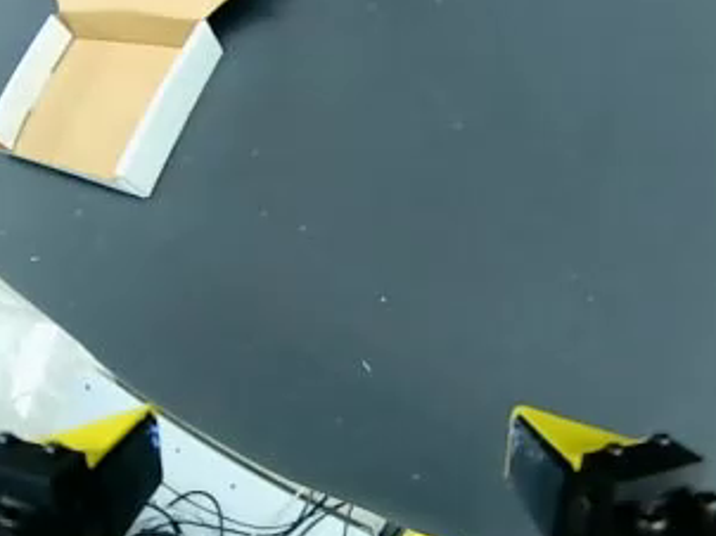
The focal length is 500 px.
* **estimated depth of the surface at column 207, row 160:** 356 mm
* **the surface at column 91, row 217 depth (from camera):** 362 mm
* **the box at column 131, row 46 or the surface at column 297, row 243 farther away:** the box at column 131, row 46
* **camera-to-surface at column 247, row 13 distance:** 386 mm
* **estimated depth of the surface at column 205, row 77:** 369 mm
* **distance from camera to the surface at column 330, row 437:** 302 mm
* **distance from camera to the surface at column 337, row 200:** 335 mm
